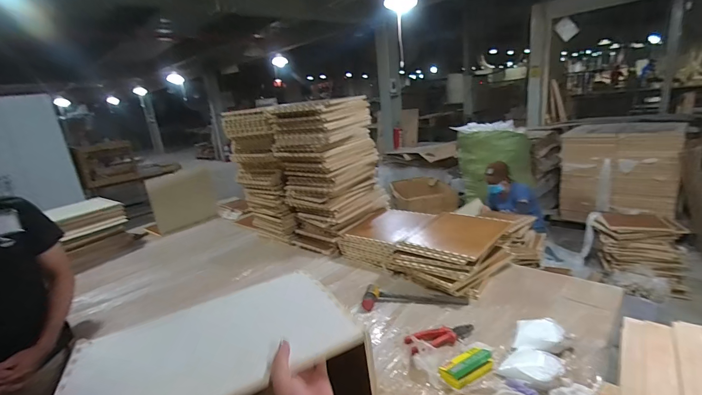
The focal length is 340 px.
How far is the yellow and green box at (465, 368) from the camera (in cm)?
80.8
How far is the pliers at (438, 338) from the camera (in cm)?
93.9
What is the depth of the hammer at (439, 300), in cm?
112.9
